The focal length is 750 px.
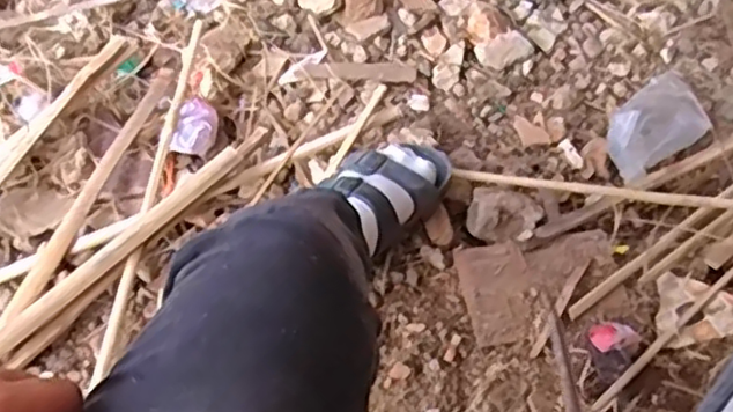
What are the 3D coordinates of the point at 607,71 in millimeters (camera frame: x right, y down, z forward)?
(365, -204, 1135)

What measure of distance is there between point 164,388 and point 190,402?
18 millimetres

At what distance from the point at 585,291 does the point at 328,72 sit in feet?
1.520

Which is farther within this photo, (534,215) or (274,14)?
(274,14)

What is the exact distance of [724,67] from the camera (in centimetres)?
115.0

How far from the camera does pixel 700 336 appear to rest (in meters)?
0.871

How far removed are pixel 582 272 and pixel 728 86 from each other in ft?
1.495

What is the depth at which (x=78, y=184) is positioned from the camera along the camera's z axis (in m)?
0.939

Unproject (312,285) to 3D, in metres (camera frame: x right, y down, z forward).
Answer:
(-0.030, 0.045, 0.425)

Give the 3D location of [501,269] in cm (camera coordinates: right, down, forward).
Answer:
(16.2, 7.6, 90.2)

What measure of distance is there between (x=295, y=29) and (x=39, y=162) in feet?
1.323

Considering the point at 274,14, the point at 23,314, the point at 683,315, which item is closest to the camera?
the point at 23,314

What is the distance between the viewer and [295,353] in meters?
0.399

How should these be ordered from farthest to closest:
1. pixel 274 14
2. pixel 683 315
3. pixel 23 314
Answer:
pixel 274 14
pixel 683 315
pixel 23 314

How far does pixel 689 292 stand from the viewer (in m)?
0.896

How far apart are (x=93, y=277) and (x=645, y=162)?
28.29 inches

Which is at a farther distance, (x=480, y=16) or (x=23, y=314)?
(x=480, y=16)

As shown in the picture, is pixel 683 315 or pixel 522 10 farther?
pixel 522 10

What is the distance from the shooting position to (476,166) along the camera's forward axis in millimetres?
989

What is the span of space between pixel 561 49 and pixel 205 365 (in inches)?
35.33

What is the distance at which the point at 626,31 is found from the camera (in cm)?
116.6

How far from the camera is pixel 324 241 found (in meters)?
0.457

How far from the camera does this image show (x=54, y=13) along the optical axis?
1.101 meters
